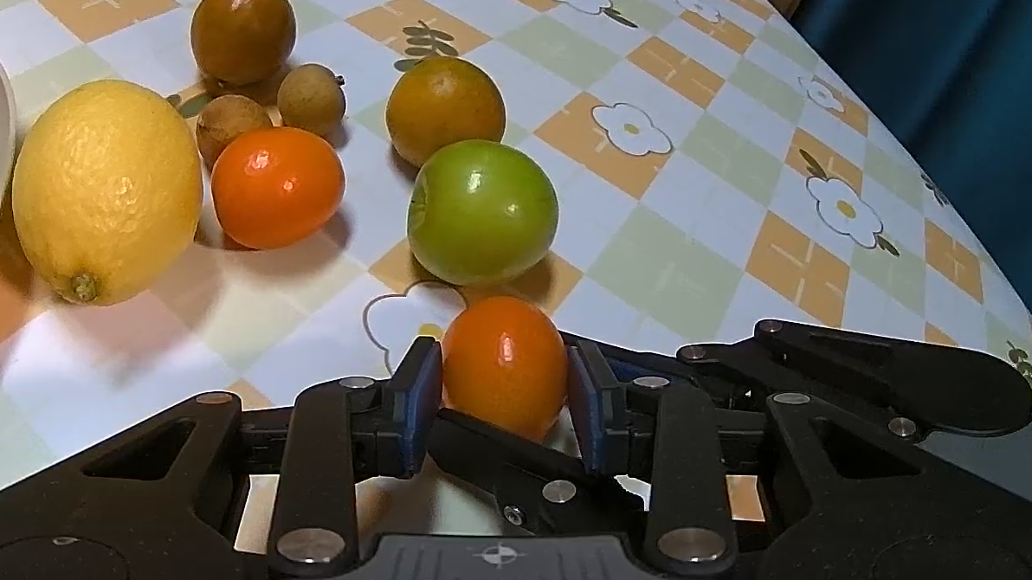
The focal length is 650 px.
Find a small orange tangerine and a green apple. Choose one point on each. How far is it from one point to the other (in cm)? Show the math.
Small orange tangerine: at (278, 181), depth ~ 18.3 cm
Green apple: at (484, 208), depth ~ 19.0 cm
Gap in the image plane ~ 6.1 cm
Depth gap = 19.0 - 18.3 = 0.7 cm
Straight-line distance = sqrt(gap in the image plane**2 + depth gap**2) = sqrt(6.1**2 + 0.7**2) = 6.1 cm
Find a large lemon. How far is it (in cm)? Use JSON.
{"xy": [109, 181], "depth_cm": 13.9}
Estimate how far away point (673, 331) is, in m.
0.23
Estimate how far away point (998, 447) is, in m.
0.11
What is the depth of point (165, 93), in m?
0.23
